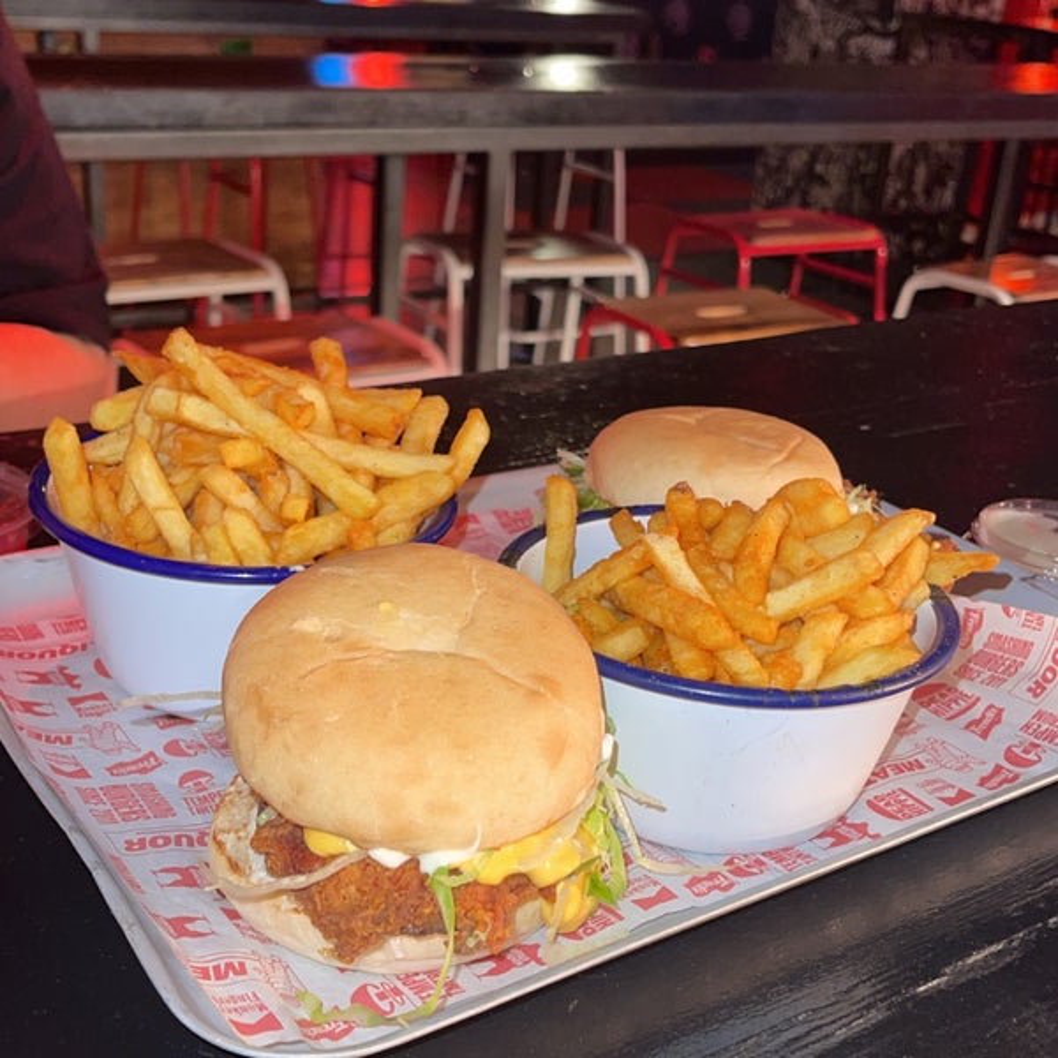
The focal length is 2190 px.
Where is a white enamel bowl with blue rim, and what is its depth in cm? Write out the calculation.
Location: (745, 734)
Edges: (501, 558), (875, 762)
Apparent span = √((875 - 501)² + (762 - 558)²) = 426 px
Real span ≈ 11.9 cm
Depth = focal length × real span / apparent span = 2190 × 11.9 / 426 = 61.2 cm
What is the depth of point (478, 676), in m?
0.555
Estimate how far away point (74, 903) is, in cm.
57.5
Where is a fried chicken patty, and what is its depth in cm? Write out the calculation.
Location: (388, 898)
Edges: (251, 845), (512, 926)
Apparent span = √((512 - 251)² + (926 - 845)²) = 273 px
Real span ≈ 6.9 cm
Depth = focal length × real span / apparent span = 2190 × 6.9 / 273 = 55.4 cm
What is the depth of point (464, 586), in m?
0.593
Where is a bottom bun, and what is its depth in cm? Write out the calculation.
Location: (298, 923)
Edges: (210, 856), (478, 958)
Apparent span = √((478 - 210)² + (958 - 856)²) = 287 px
Real span ≈ 7.3 cm
Depth = focal length × real span / apparent span = 2190 × 7.3 / 287 = 55.7 cm
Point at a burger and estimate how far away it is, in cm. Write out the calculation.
Location: (411, 762)
Edges: (394, 547), (432, 967)
Apparent span = √((432 - 394)² + (967 - 547)²) = 422 px
Real span ≈ 10.6 cm
Depth = focal length × real span / apparent span = 2190 × 10.6 / 422 = 55.0 cm
